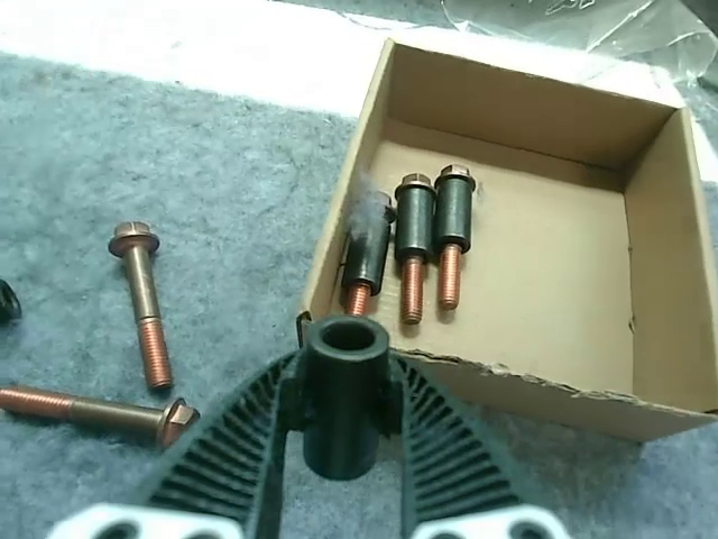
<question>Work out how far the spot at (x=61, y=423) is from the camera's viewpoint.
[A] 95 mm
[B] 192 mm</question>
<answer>B</answer>
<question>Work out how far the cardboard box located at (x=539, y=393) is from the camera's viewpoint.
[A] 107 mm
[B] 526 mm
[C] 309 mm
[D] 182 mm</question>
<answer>D</answer>
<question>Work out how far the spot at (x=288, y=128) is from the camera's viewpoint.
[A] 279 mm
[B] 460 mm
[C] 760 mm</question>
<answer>A</answer>
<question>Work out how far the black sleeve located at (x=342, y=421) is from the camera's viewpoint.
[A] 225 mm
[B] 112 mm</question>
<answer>B</answer>
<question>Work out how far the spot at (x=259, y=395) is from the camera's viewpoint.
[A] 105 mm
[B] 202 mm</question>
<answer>A</answer>
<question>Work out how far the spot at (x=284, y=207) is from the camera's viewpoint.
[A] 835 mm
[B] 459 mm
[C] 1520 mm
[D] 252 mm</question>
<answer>D</answer>
